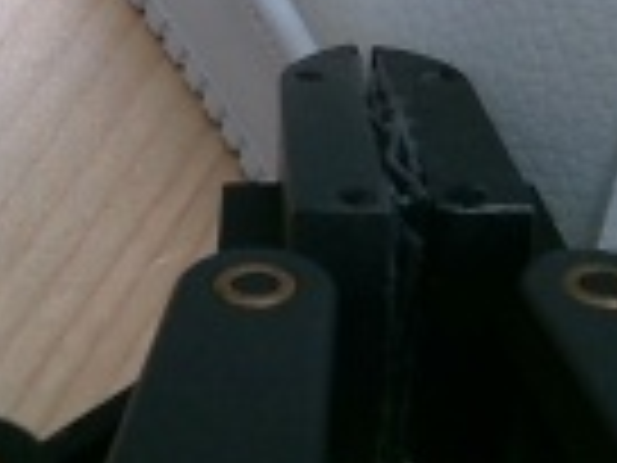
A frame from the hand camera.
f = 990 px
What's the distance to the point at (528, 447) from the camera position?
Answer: Approximately 3.1 in.
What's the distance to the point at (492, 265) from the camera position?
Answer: Approximately 3.2 in.
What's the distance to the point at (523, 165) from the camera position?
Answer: Approximately 3.9 in.
